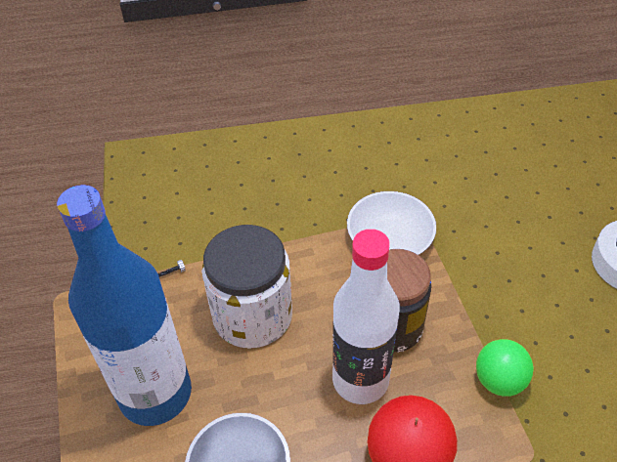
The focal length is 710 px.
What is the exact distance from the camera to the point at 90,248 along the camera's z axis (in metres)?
0.539

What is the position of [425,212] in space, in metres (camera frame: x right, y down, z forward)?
(0.143, -0.023, 0.867)

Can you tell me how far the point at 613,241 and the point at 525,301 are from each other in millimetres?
126

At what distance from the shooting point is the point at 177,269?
0.842 metres

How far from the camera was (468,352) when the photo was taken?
77.4 centimetres

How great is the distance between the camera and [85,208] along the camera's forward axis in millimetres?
514

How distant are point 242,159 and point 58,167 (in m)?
1.199

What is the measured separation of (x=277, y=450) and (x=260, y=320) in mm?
142

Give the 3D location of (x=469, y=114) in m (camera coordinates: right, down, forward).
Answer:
(0.231, -0.167, 1.015)

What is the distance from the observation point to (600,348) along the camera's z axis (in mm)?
776

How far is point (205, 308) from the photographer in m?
0.816

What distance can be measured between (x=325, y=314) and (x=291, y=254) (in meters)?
0.093

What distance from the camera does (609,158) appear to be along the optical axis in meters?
0.955

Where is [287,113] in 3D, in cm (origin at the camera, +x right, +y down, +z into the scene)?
(-6.1, -35.0, 212.1)

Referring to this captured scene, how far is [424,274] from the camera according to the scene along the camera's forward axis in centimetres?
71.1

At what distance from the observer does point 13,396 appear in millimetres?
1569

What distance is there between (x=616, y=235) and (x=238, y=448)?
19.42 inches
